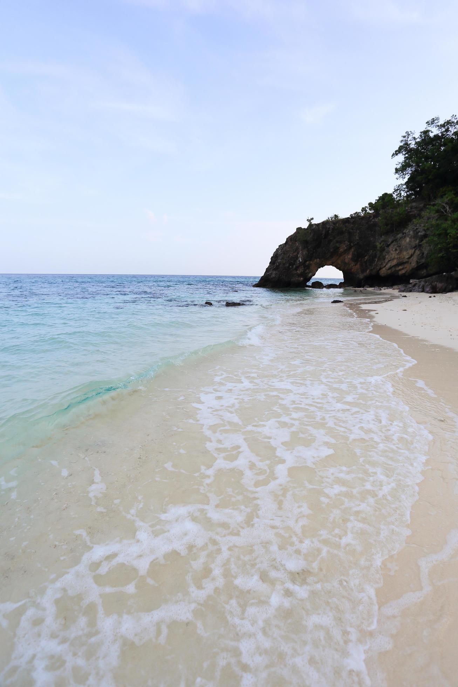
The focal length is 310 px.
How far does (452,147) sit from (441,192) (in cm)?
455

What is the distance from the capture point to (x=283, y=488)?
10.5 ft

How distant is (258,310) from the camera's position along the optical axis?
894 inches

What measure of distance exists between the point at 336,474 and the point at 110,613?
2.40 m

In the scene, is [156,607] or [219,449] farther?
[219,449]

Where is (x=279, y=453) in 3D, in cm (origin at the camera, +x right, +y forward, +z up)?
(63, 383, -138)

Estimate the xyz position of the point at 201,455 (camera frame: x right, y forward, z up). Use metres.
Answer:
(-0.35, 3.88, -1.42)

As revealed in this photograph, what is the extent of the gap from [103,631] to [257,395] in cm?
408

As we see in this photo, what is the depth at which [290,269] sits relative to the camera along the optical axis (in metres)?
45.3

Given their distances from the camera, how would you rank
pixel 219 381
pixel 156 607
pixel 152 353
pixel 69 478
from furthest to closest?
pixel 152 353
pixel 219 381
pixel 69 478
pixel 156 607

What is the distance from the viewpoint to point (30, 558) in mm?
2484

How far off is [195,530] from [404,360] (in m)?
6.82

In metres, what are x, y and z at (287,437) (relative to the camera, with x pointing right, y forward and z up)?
(0.81, 4.19, -1.29)

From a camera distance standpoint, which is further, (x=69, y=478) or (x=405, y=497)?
(x=69, y=478)

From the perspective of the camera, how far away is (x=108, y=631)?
6.36 feet

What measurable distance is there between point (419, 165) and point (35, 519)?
44824 millimetres

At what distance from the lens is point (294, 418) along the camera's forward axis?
15.5ft

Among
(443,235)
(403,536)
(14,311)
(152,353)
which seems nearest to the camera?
(403,536)

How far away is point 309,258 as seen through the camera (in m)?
42.9

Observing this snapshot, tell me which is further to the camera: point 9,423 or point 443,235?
point 443,235

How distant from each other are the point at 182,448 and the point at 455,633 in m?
2.98

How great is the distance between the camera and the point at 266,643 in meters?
1.84

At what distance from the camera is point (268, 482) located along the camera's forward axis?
332 cm
